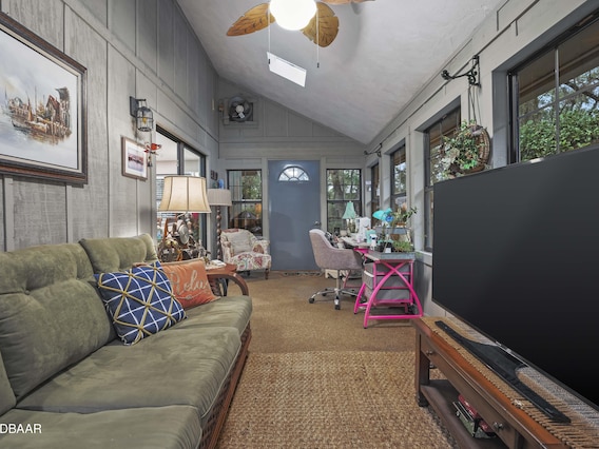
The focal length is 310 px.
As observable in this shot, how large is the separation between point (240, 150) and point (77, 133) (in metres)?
4.17

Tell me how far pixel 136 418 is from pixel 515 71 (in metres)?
2.77

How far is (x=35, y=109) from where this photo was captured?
1.59 m

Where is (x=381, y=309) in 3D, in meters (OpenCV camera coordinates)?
(0.92, 0.96, 3.56)

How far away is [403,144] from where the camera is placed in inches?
163

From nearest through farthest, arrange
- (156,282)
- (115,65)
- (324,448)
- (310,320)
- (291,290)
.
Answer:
(324,448), (156,282), (115,65), (310,320), (291,290)

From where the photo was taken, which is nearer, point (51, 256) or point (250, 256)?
point (51, 256)

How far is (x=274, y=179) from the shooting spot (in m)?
6.05

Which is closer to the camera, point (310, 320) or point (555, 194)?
point (555, 194)

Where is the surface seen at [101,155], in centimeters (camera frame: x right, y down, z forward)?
(-139, -49, 220)

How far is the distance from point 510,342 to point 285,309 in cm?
271

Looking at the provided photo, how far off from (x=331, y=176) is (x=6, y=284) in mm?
5420

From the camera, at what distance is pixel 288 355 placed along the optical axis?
2419 mm

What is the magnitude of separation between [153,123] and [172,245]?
1196mm

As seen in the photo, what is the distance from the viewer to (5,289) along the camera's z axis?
1100 mm

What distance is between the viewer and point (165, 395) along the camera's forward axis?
107cm

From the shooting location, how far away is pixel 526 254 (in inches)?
43.7

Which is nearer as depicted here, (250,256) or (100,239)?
(100,239)

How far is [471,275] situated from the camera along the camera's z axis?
1.43 m

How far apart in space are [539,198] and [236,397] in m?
1.81

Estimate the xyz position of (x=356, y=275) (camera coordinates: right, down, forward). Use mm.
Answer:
(964, 862, 5315)

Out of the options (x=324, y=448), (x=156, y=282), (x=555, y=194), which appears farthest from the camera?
(x=156, y=282)

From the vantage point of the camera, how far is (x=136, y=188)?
8.92 ft
